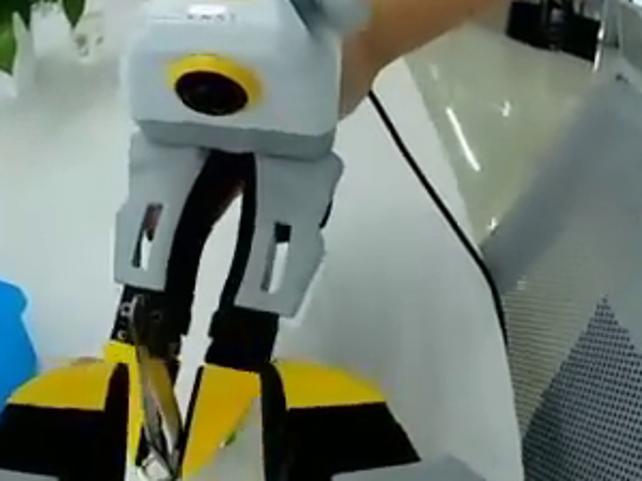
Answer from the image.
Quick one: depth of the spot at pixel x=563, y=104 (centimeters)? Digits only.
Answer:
341.5
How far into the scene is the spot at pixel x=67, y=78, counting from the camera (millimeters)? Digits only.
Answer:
576
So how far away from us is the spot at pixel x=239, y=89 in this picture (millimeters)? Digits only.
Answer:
126
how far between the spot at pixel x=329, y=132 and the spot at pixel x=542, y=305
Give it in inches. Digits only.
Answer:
8.8
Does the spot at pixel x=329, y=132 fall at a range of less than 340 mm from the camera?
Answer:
yes
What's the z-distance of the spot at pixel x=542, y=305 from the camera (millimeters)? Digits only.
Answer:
289
